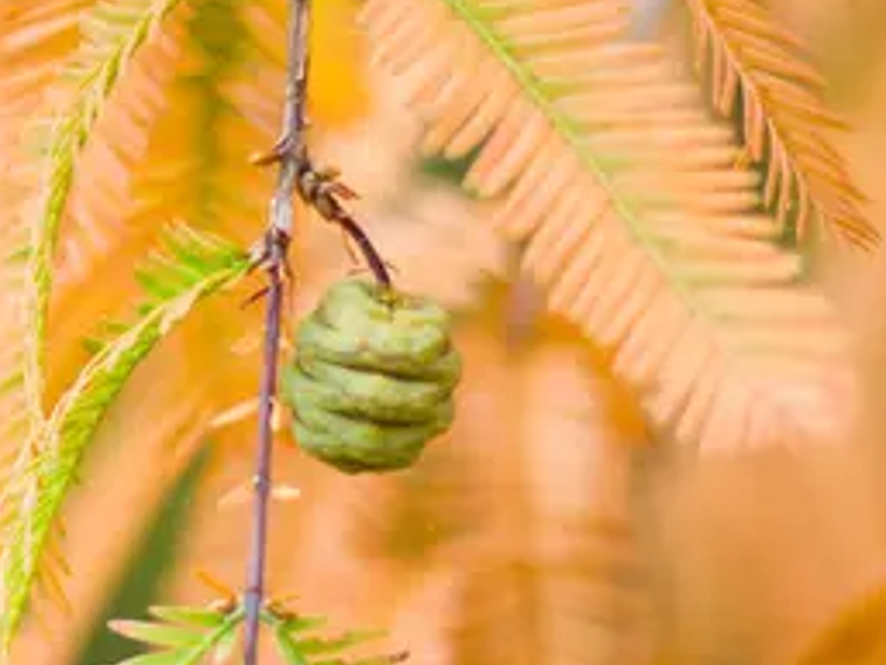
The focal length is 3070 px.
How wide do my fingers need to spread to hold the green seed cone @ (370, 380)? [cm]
1.6

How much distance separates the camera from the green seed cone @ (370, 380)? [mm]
301

